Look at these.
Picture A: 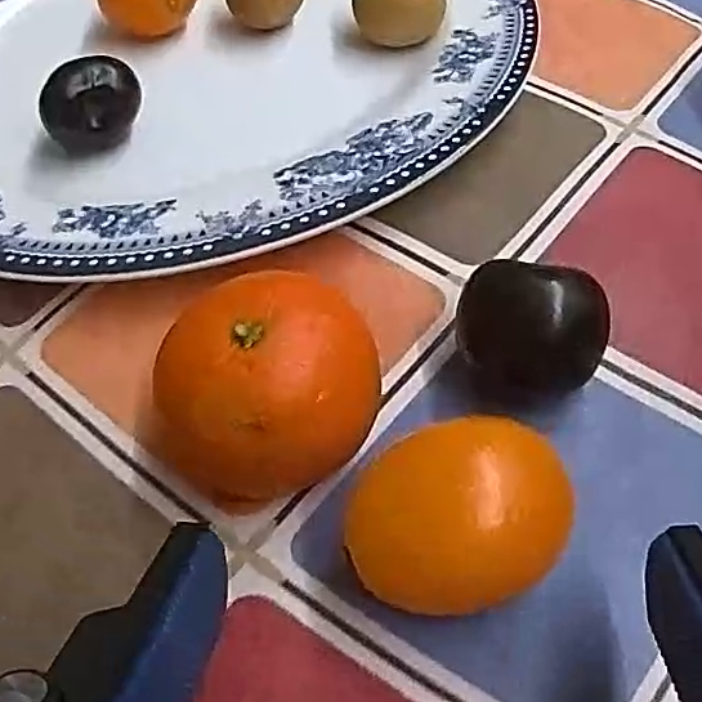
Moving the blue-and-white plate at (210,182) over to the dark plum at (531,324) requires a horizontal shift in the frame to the right.
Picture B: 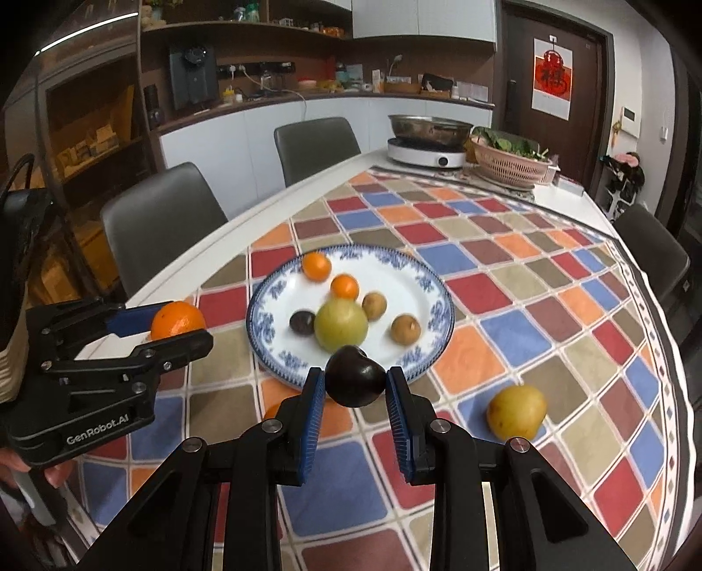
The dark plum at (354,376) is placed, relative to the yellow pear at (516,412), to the left in this shot.
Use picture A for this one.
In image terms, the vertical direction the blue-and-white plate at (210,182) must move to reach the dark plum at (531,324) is down.
